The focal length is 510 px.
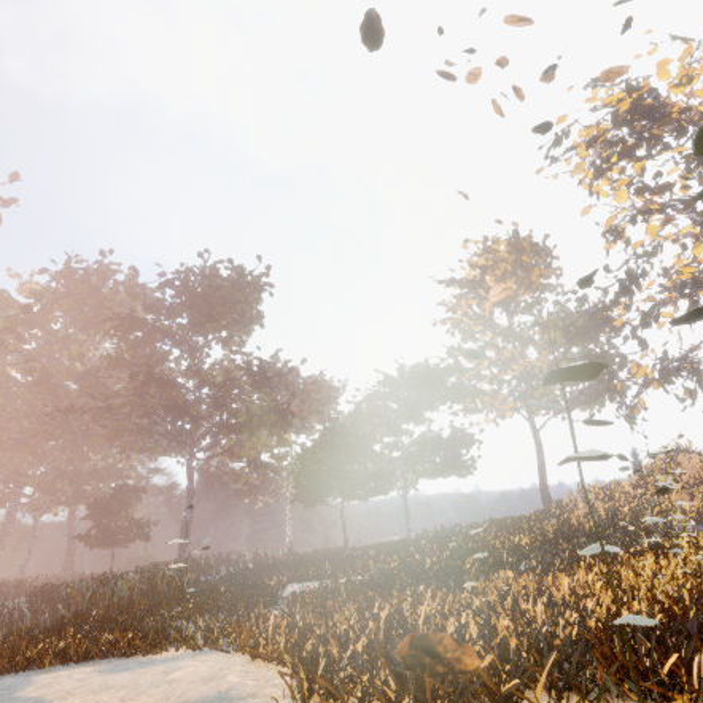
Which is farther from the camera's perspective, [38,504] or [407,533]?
[38,504]

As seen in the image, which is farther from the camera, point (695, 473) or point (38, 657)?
point (695, 473)

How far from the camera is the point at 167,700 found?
18.4 ft

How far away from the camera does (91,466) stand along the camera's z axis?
62507mm

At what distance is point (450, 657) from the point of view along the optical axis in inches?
78.0

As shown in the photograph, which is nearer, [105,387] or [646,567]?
[646,567]

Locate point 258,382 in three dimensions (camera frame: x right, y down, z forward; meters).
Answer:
(-7.74, 2.62, 44.74)

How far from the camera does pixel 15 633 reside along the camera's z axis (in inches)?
404

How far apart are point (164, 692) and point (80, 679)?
87.8 inches

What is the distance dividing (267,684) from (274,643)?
1107 mm

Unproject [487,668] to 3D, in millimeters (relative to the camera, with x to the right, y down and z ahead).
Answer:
(1258, 2880, 4588)

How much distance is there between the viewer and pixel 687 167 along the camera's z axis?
81.9 feet

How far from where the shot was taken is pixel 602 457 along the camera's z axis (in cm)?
353

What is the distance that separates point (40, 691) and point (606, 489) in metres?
36.3

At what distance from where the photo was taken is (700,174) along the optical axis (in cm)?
2469

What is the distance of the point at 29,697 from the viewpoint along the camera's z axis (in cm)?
672

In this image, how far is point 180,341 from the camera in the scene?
4673 centimetres

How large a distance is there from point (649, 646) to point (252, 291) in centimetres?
4680

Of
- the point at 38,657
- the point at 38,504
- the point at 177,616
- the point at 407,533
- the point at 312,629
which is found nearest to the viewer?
the point at 312,629

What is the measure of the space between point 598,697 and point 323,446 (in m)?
31.0

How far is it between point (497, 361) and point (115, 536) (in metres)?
38.5

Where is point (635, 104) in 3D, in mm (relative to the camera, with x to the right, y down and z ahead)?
(14794, -12833, 24921)

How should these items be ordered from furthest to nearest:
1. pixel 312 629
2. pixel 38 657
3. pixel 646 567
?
pixel 38 657, pixel 646 567, pixel 312 629
